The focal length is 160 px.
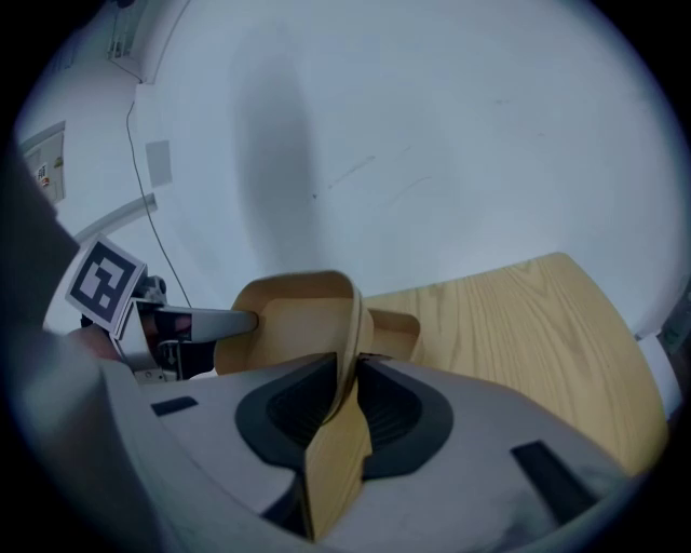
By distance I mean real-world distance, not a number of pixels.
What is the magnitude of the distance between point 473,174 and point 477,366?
0.246 metres

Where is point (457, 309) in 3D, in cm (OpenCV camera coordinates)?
(16.7, 5.3, 21.4)

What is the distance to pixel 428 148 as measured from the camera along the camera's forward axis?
0.586 ft

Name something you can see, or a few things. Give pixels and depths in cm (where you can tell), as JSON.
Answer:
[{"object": "wooden table", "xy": [518, 325]}, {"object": "tan container", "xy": [288, 325], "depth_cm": 16.8}]

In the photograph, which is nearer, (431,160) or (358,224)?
(431,160)

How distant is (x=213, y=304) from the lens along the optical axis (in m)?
0.589

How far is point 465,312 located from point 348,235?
23.7 cm

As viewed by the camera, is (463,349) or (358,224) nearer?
(463,349)

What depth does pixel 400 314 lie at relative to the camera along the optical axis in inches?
8.38

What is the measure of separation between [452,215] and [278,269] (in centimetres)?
43.0

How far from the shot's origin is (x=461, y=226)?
8.50 inches

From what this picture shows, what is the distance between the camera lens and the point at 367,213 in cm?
26.7

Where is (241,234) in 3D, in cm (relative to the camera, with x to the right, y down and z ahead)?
(-30.9, -11.7, 42.8)

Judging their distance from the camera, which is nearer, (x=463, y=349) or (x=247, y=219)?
(x=463, y=349)

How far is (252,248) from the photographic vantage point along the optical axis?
1.449 feet

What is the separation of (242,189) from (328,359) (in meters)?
0.435

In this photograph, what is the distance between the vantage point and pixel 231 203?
376mm

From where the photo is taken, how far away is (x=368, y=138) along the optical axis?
0.200 m
